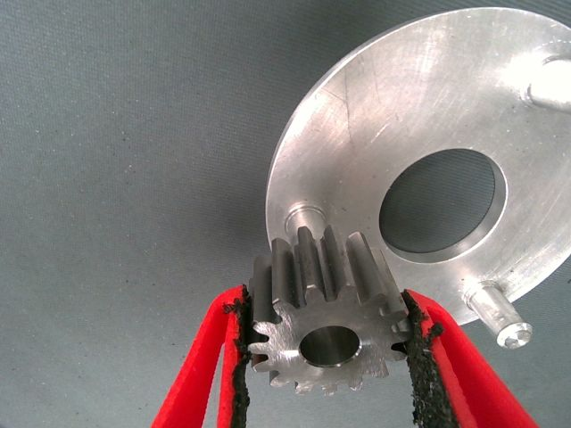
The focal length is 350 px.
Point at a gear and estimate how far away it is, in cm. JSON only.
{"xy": [330, 311], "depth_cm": 7.8}
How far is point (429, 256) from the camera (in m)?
0.152
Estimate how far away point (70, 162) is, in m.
0.121
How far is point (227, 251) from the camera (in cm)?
14.3
